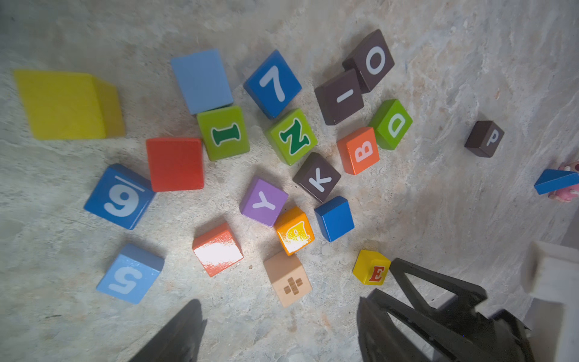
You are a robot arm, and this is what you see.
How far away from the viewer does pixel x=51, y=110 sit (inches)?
3.8

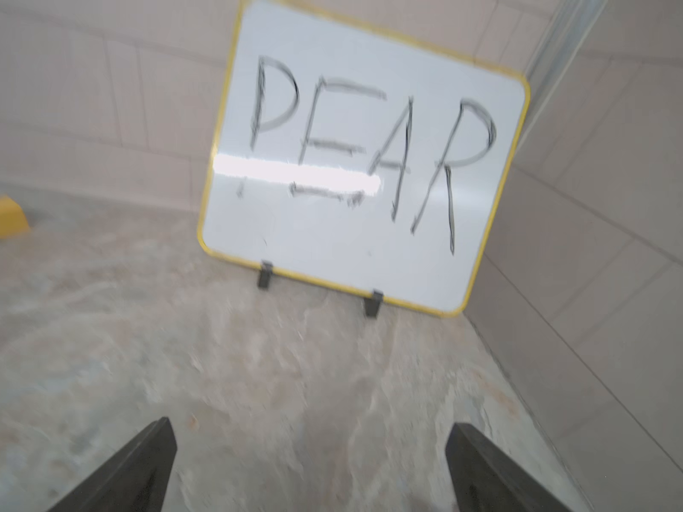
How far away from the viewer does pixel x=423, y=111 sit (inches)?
14.2

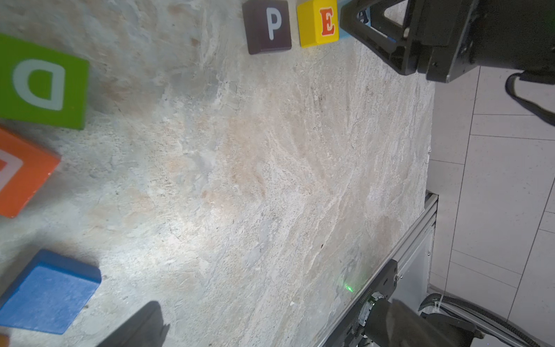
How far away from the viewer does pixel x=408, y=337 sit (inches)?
3.0

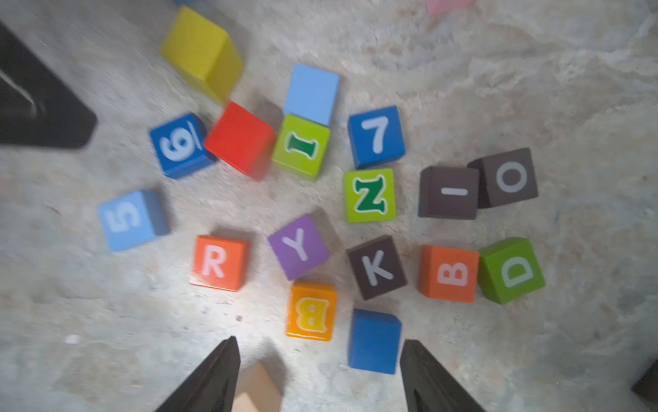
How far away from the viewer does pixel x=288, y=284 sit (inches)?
6.3

